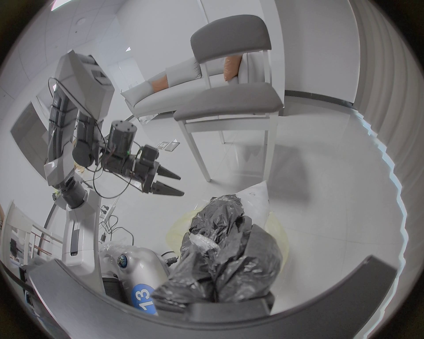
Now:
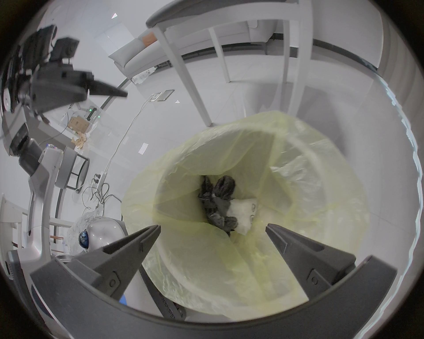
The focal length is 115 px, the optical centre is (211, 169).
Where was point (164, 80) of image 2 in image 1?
[169, 129]
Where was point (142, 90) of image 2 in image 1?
[149, 133]
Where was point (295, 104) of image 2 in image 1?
[266, 173]
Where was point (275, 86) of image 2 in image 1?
[259, 147]
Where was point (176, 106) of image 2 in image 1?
[182, 160]
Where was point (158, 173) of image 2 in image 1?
[188, 222]
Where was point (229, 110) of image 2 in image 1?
[223, 170]
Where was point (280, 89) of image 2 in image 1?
[261, 151]
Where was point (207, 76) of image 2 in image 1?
[207, 134]
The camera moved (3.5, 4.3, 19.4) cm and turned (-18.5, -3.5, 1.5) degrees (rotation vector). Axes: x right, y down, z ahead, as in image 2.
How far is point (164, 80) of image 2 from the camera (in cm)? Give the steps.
Same point in image 1: (169, 129)
Lens distortion: too large to triangulate
Estimated depth: about 100.2 cm
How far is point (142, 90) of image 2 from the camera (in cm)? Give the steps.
Same point in image 1: (149, 133)
Lens distortion: too large to triangulate
Estimated depth: about 114.5 cm
